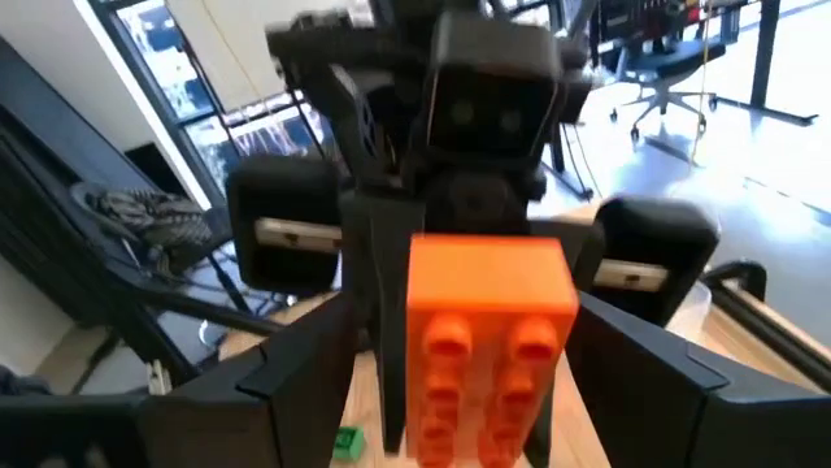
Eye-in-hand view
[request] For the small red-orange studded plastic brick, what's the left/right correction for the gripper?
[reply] Right 0.2 cm
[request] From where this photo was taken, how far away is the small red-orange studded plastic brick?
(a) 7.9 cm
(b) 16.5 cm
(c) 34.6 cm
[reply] a
